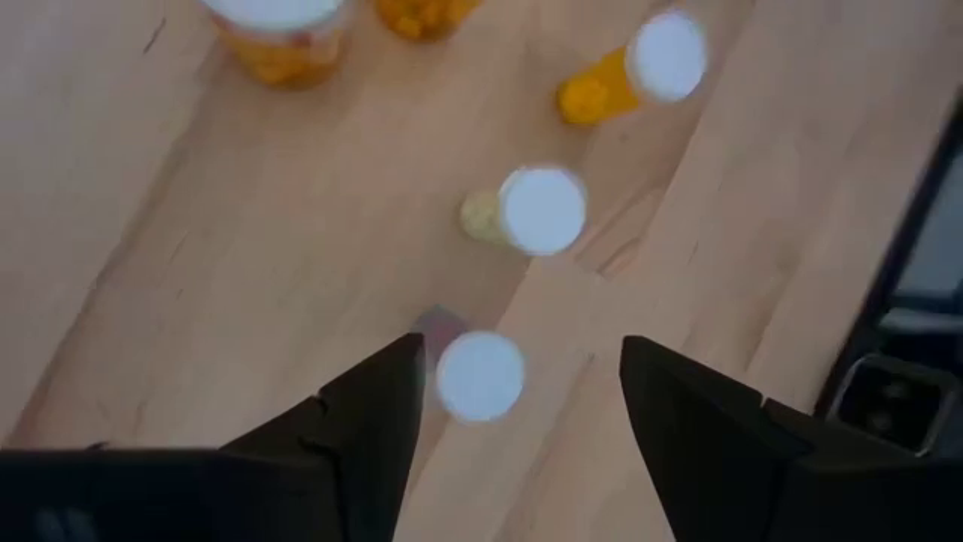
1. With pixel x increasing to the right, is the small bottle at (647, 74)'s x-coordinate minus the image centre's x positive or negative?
positive
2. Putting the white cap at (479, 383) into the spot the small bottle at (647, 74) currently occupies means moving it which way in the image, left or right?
right
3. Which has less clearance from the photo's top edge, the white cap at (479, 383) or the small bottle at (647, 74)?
the small bottle
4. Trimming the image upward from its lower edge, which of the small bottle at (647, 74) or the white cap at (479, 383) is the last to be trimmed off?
the small bottle
